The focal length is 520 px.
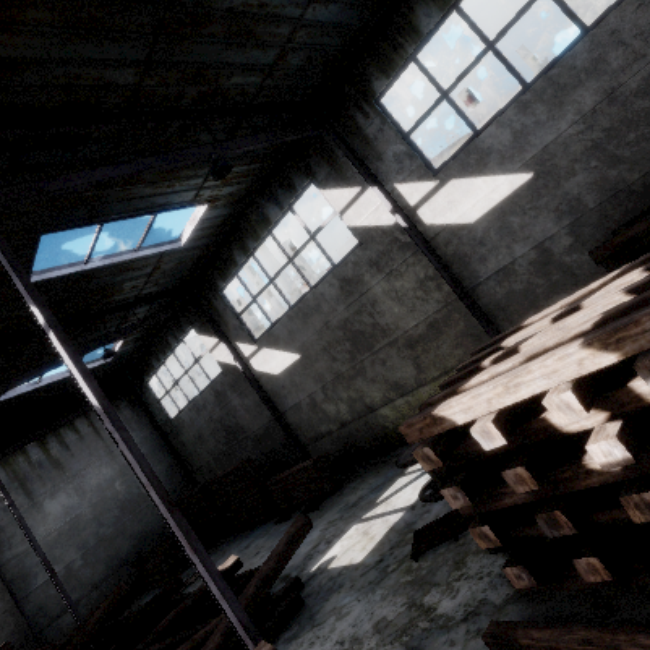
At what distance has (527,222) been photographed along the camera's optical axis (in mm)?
10352

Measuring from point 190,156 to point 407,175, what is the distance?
4815 mm

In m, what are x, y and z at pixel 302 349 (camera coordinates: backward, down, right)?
(-15.33, 0.70, -0.75)

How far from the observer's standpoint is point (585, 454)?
15.9 ft

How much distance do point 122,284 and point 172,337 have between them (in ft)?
17.5

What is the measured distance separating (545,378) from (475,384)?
1033 mm

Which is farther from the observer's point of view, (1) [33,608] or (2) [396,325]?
(1) [33,608]

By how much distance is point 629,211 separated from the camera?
937cm

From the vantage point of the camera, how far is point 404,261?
12.2m

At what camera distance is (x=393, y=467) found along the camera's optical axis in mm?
13144

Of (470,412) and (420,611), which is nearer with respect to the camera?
(470,412)

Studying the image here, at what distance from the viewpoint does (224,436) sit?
1982 centimetres

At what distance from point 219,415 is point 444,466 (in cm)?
1483

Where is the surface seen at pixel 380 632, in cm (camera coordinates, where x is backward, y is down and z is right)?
(-659, 377, 63)

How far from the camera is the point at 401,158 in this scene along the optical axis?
36.9ft

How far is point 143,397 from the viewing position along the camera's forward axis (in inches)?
897

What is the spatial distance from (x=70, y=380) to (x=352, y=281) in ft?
41.5

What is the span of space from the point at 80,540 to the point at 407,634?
1712 centimetres

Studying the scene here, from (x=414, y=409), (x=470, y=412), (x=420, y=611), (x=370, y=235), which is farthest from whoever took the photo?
(x=414, y=409)

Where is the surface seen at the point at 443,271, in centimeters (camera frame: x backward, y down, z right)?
(-1146, -115, 243)

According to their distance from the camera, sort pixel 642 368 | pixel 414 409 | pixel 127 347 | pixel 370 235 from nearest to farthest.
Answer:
1. pixel 642 368
2. pixel 370 235
3. pixel 414 409
4. pixel 127 347

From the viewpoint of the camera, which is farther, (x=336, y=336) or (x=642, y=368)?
(x=336, y=336)

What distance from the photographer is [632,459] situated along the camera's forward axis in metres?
4.22
